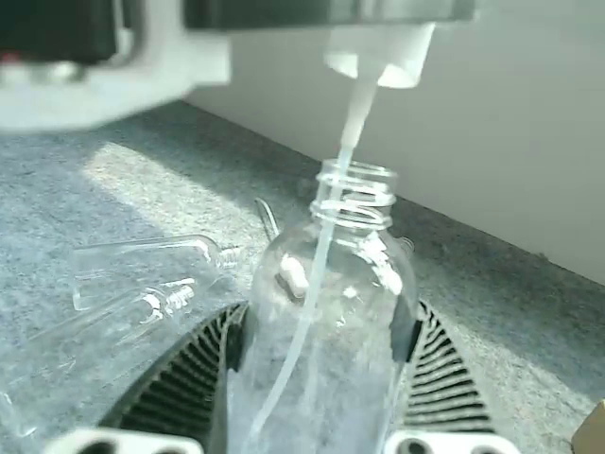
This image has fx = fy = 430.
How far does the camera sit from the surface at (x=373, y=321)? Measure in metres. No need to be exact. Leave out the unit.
0.10

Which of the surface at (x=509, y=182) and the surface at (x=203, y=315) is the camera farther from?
surface at (x=509, y=182)

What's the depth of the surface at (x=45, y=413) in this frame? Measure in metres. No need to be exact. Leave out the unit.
0.22

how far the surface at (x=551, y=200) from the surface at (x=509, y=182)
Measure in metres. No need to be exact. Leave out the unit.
0.04

